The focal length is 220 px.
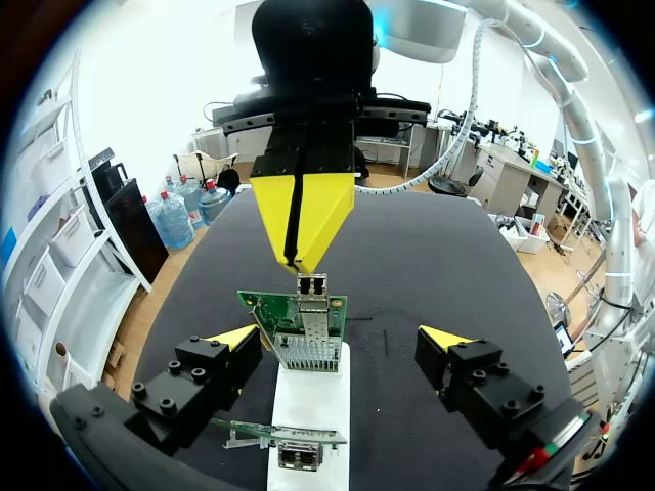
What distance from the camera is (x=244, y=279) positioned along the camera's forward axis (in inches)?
12.35

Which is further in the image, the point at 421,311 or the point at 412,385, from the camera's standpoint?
the point at 421,311

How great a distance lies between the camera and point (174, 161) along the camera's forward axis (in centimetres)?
169.3

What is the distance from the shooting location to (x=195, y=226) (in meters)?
1.591

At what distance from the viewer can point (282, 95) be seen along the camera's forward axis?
101 millimetres

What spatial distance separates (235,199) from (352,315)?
1.366 ft

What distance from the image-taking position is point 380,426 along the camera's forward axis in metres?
0.168

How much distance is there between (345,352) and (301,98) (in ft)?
0.818

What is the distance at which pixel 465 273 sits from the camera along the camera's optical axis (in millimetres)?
331

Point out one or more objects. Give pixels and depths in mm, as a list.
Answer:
- metal network port (312, 287): 116 mm

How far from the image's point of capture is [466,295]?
297 mm

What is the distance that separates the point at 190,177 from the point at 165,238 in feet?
2.090

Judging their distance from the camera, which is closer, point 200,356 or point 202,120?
point 200,356

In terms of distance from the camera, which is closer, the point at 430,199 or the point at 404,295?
the point at 404,295

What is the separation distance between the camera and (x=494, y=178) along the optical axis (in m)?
1.372

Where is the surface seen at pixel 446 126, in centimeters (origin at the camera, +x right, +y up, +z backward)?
(119.8, 136.3, -186.2)

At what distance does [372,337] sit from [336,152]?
0.224 m

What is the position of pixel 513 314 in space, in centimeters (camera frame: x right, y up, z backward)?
(29.6, -10.9, -26.2)
